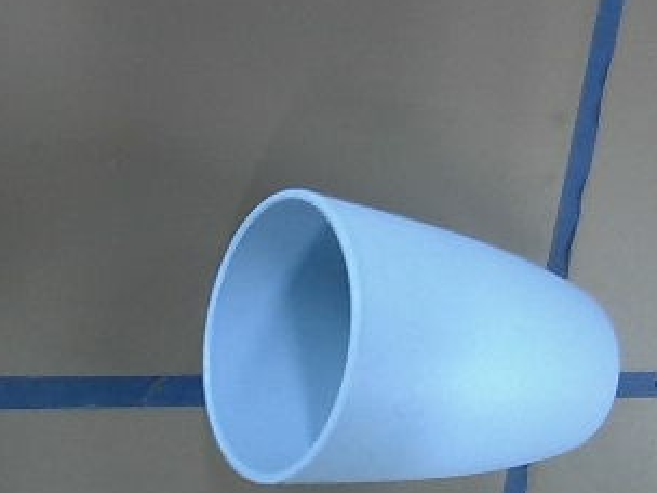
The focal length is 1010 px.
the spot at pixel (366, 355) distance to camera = 24.1 centimetres
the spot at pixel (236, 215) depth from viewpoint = 30.4 centimetres
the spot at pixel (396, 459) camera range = 26.4 centimetres
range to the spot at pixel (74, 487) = 29.8 centimetres
